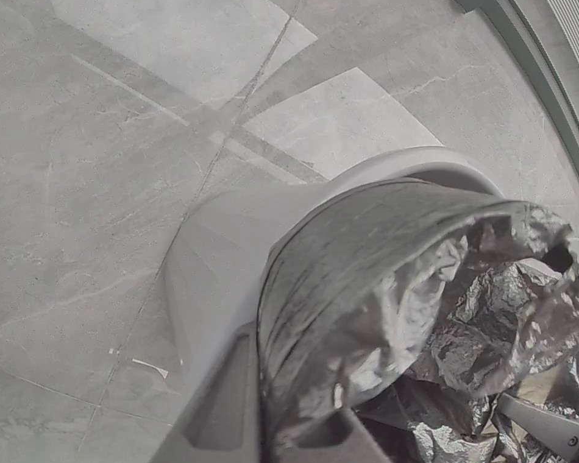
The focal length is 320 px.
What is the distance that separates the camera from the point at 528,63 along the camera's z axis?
0.646 m

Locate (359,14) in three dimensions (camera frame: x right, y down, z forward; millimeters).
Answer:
(111, -313, 392)

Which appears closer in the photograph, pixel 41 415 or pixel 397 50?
pixel 41 415

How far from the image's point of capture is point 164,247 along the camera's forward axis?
310 millimetres

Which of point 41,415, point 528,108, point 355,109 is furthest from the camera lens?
point 528,108

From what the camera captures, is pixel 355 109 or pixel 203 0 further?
pixel 355 109

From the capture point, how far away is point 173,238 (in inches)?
12.33

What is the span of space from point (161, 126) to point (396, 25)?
40.8 centimetres

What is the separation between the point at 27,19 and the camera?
0.199 meters

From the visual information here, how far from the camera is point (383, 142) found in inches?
17.25

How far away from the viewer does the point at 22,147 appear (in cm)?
22.5

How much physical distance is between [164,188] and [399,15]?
0.460 m

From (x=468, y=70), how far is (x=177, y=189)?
1.973 ft

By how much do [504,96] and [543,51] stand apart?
26.0 cm

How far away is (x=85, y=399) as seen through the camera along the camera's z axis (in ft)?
0.947

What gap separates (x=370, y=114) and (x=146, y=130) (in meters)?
0.299

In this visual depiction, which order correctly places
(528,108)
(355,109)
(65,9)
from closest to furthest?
1. (65,9)
2. (355,109)
3. (528,108)

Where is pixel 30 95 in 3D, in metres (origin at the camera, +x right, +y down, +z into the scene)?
(-0.243, -0.117, 0.220)

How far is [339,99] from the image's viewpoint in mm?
390

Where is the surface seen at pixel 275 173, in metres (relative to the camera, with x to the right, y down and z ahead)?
(-0.015, -0.066, 0.359)

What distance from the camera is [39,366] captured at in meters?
0.262

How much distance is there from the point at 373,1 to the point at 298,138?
0.896 feet

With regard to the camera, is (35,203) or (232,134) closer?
(35,203)
